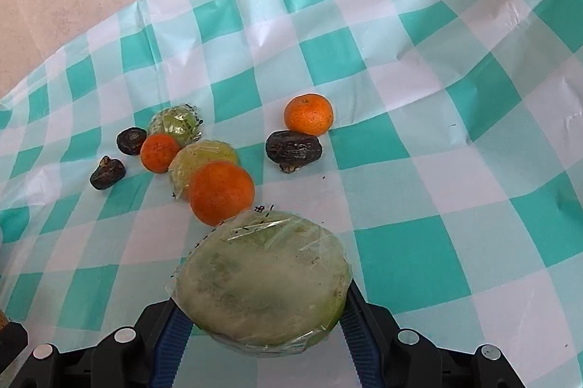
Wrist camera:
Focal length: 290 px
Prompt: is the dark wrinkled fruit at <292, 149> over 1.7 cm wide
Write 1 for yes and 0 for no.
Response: 1

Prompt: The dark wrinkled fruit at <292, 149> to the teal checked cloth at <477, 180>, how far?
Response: 13.8 cm.

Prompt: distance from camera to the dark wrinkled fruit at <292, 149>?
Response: 20.7 cm.

